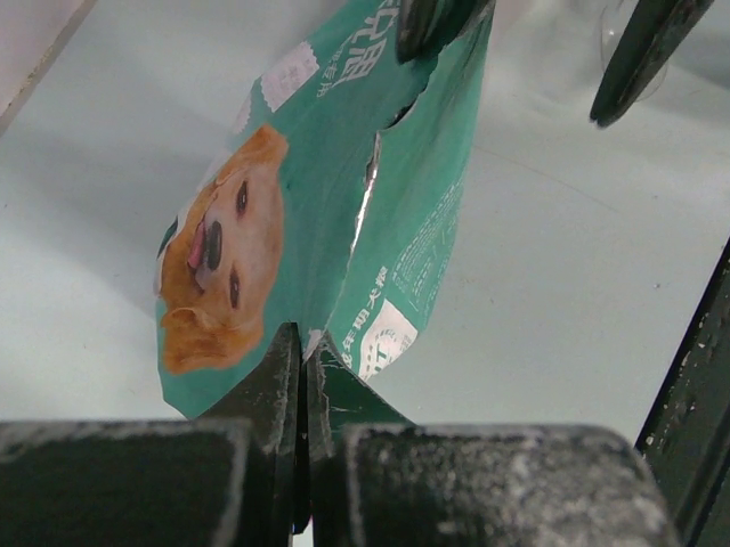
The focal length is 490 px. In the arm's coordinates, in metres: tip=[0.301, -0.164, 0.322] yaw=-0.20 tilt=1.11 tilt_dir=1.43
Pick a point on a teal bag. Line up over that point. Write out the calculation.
Teal bag: pixel (307, 242)
Spot straight below the gripper: (349, 369)
Offset right in the picture ≈ 0.002 m
Offset up in the picture ≈ 0.027 m
Picture right, in the arm's axes = (cos(yaw), sin(yaw)) = (cos(-0.20), sin(-0.20)) = (0.980, -0.199)
Picture up, in the arm's axes = (-sin(yaw), cos(yaw)) = (0.199, 0.980)
Move = offset right × picture right + offset up × picture up = 0.002 × (0.980, -0.199) + 0.027 × (0.199, 0.980) = (0.007, 0.026) m
Goal = tip + move = (0.301, -0.164) + (0.007, 0.026) = (0.308, -0.138) m
Distance to move = √(0.007² + 0.026²) = 0.027 m
Lined up before moving (within 0.02 m)? 0.027 ≥ 0.02, so no
